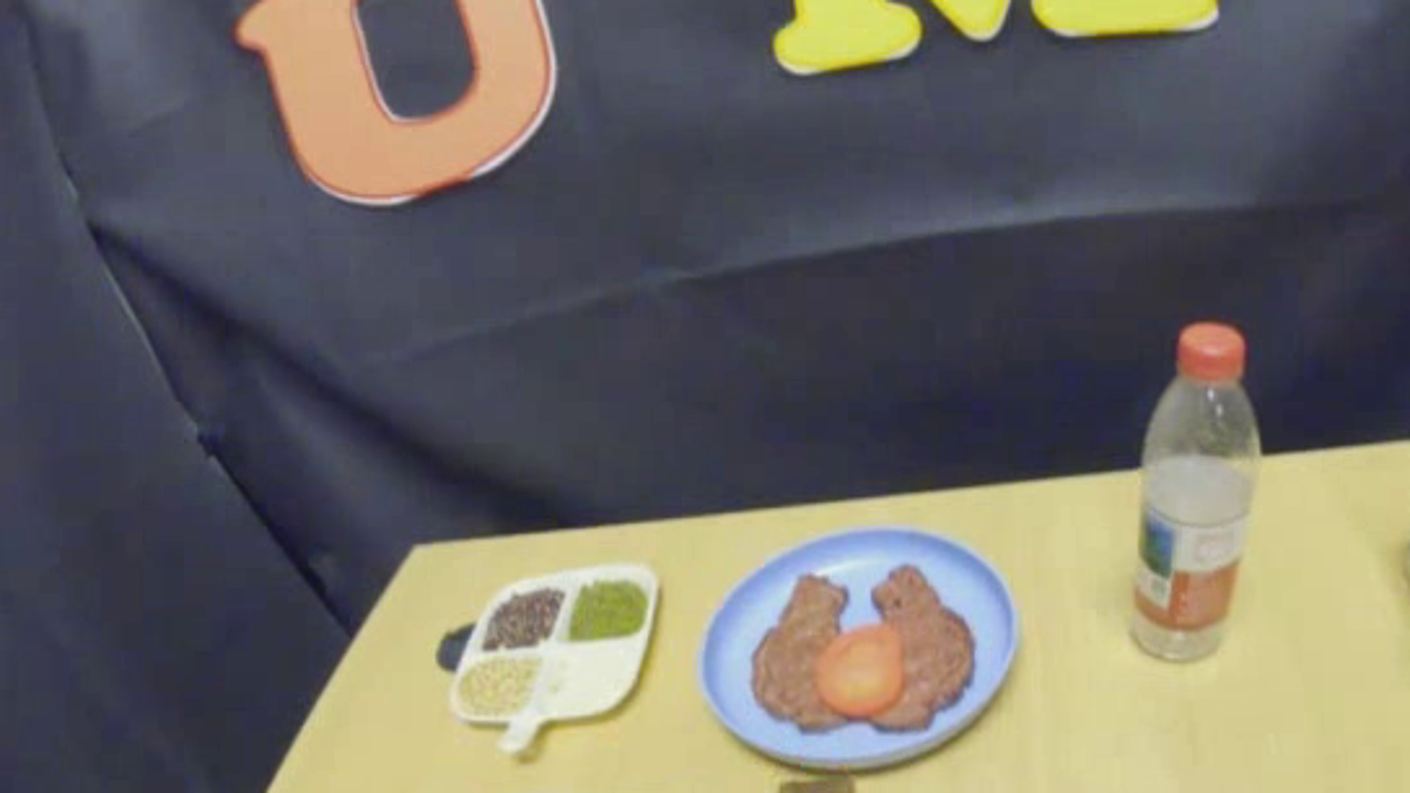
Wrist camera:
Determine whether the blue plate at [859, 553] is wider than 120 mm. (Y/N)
Y

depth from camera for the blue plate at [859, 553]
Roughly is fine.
60 cm from the camera.

